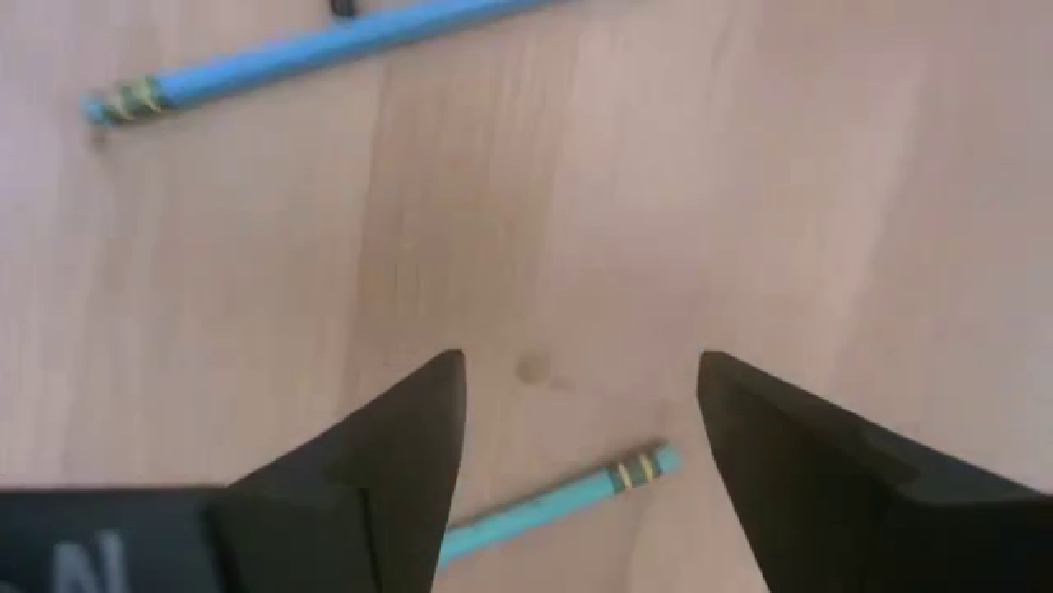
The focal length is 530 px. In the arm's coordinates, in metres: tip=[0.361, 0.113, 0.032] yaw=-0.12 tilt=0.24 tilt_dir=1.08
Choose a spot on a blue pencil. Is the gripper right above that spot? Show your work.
Blue pencil: at (552, 508)
Spot straight below the gripper: (552, 347)
Error right in the picture ≈ 0.001 m
Error up in the picture ≈ -0.048 m
Picture right, in the arm's axes = (cos(yaw), sin(yaw)) = (cos(-0.12), sin(-0.12)) = (0.993, -0.120)
Picture up, in the arm's axes = (-sin(yaw), cos(yaw)) = (0.120, 0.993)
Move = error right × picture right + error up × picture up = 0.001 × (0.993, -0.120) + (-0.048) × (0.120, 0.993) = (-0.005, -0.048) m
Target = tip + move = (0.361, 0.113) + (-0.005, -0.048) = (0.356, 0.065) m
Length of the move = √((-0.005)² + (-0.048)²) = 0.048 m
Lined up (within 0.02 m)? 0.048 ≥ 0.02, so no
